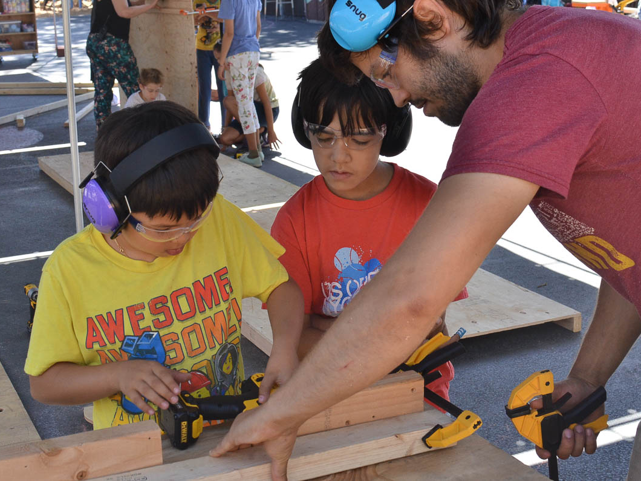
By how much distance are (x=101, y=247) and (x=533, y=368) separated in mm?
2875

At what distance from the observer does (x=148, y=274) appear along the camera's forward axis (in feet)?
6.08

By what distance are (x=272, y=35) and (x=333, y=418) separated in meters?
18.7

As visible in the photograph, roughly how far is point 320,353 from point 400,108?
1.23 metres

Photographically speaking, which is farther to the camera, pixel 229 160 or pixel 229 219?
pixel 229 160

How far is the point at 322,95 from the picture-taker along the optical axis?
7.38 ft

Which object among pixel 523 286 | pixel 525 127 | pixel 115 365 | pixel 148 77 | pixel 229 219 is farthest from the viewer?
pixel 148 77

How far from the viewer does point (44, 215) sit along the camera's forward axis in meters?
6.46

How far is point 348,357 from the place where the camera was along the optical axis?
120 centimetres

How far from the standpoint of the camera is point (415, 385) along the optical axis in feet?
5.37

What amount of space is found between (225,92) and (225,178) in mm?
2911

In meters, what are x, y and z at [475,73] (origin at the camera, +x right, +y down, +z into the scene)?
(0.32, -0.34, 1.46)

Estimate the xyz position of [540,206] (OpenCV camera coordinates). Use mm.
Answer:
(442, -68, 1436)

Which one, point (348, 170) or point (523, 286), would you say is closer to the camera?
point (348, 170)

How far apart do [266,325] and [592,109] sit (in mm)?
2942

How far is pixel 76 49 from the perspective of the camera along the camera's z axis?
16.7 meters

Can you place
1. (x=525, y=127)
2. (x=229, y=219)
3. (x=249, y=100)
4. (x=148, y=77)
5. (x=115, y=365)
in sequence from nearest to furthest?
(x=525, y=127)
(x=115, y=365)
(x=229, y=219)
(x=148, y=77)
(x=249, y=100)

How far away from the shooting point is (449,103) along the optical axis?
59.4 inches

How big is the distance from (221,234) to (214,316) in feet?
0.77

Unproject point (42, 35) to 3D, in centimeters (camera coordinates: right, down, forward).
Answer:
(-795, -587, 2021)

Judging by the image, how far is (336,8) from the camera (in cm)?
154

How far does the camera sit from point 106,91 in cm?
766

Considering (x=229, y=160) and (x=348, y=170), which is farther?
(x=229, y=160)
